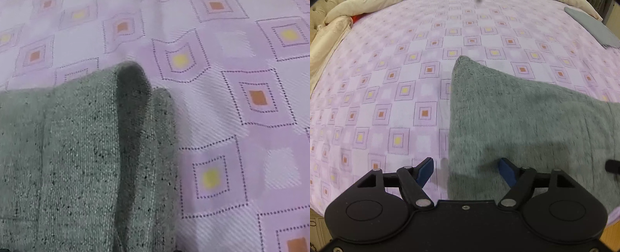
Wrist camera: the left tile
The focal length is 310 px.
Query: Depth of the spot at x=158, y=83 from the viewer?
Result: Around 7.5 in.
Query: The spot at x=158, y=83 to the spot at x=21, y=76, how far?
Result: Close to 4.6 in.
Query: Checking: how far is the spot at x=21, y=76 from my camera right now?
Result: Roughly 9.3 in from the viewpoint.
